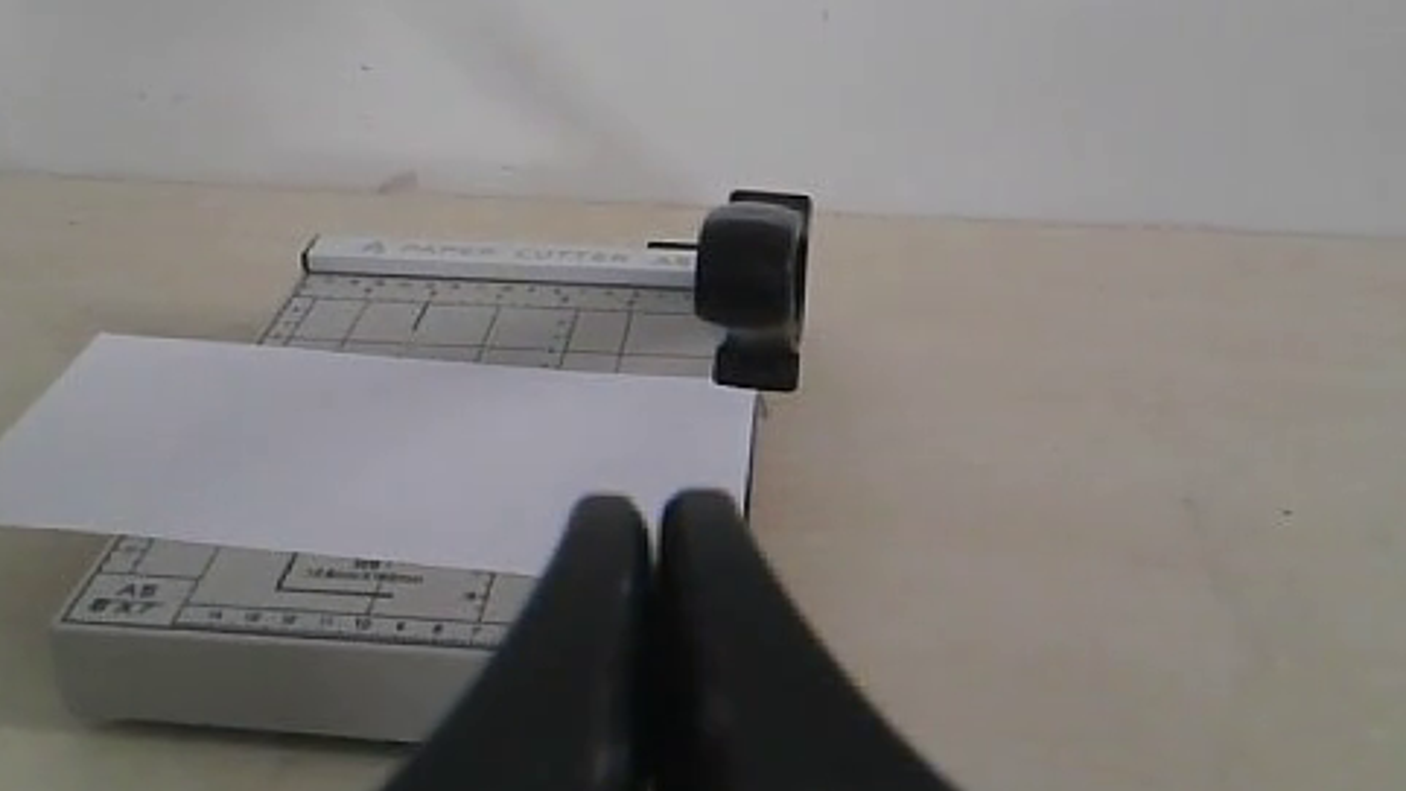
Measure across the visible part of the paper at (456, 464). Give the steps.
Physical size ≈ 24.1 cm
Opposite edges: (10, 430), (743, 486)
Size in the image = √((743 − 10)² + (486 − 430)²) = 735 px
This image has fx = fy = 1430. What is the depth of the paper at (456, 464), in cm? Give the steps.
Depth = focal length × physical size / size in the image = 1430 × 24.1 / 735 = 46.9 cm
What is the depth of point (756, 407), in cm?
48.7
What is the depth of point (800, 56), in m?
0.665
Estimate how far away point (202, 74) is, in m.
0.710
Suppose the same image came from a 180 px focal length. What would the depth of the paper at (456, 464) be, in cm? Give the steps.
Depth = focal length × physical size / size in the image = 180 × 24.1 / 735 = 5.9 cm
